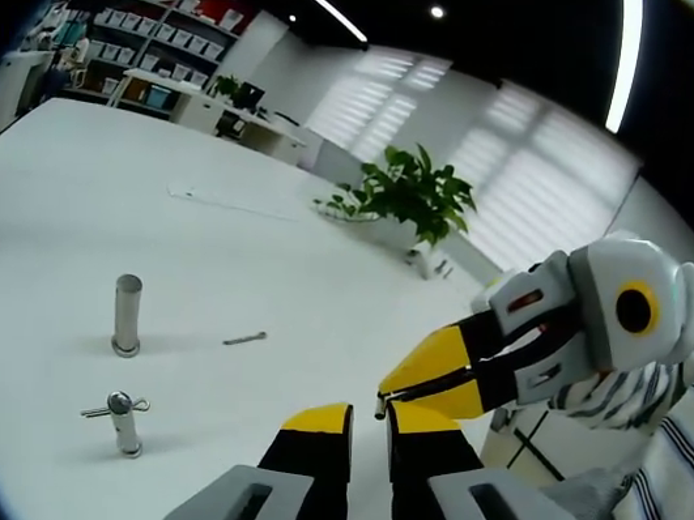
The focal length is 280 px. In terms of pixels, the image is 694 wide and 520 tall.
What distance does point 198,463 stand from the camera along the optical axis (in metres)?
0.127

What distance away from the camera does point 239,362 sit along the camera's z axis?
22.6 centimetres

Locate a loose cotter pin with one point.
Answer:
(243, 337)

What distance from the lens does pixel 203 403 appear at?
17.0 centimetres

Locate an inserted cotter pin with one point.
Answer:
(102, 410)

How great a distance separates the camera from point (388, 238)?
0.960 m

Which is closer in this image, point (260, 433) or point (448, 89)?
point (260, 433)

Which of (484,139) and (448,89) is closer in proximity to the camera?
(484,139)

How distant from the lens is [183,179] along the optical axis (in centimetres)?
46.2

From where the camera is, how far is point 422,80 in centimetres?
281.9

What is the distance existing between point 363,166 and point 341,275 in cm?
51.2

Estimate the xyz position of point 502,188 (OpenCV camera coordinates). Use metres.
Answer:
(1.404, -0.683, 2.201)

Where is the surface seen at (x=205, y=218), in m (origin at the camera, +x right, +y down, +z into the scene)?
(-0.223, -0.068, 0.397)

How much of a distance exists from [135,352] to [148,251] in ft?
0.462

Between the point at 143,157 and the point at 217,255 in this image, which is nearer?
the point at 217,255

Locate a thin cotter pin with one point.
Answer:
(378, 408)

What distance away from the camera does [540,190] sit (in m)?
1.989

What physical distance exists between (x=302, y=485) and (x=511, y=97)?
3.264 meters

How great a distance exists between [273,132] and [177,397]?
330.5 centimetres

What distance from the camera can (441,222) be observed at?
0.932 meters
